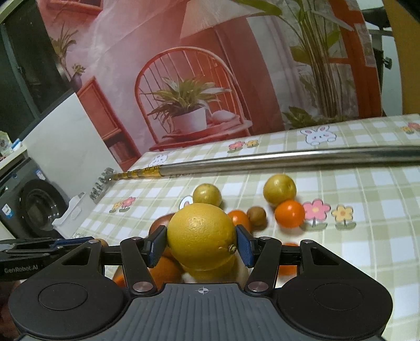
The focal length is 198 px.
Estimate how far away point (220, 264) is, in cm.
12.7
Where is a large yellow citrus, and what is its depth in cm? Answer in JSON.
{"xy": [201, 236], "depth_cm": 12.2}
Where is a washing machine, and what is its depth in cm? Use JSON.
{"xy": [34, 206], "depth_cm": 114.6}
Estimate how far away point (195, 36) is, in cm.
53.1
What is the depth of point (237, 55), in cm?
54.7
